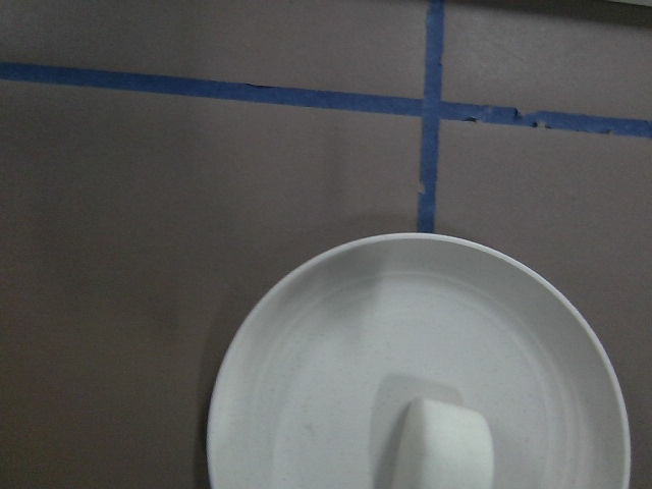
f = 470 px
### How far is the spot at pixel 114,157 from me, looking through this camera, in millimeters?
259 millimeters.

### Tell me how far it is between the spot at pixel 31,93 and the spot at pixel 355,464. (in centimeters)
27 centimeters.

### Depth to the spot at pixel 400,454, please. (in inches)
9 inches.

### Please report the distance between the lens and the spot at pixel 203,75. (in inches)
10 inches.

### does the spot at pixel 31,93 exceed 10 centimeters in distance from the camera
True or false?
True.

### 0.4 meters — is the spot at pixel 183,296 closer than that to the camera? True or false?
True.

